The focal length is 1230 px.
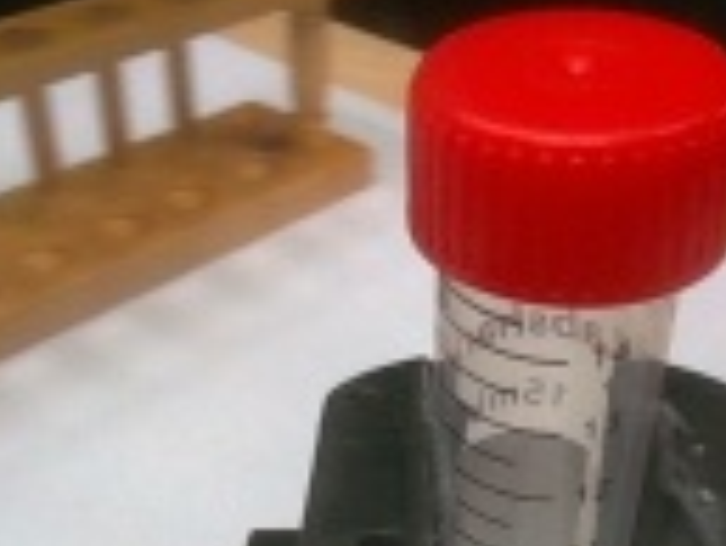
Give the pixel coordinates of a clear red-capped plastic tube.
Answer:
(554, 464)

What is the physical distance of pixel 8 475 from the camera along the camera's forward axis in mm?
323

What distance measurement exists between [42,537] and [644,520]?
245mm

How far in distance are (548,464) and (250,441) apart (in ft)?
0.875

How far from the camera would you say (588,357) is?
0.228 feet

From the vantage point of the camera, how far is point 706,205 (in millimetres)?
61

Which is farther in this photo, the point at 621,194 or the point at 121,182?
the point at 121,182

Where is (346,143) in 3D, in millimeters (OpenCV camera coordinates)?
(-6, -48, 471)

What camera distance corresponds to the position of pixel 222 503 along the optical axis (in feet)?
1.031

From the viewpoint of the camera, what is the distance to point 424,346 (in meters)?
0.379

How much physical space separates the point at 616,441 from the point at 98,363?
309 mm

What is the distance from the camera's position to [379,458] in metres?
0.084

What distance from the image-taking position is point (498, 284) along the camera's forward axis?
2.48 inches

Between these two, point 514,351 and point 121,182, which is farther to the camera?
point 121,182

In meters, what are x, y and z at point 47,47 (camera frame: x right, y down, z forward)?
(-0.088, -0.062, 0.357)

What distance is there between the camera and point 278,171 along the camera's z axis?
1.471 feet

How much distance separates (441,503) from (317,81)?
15.02 inches
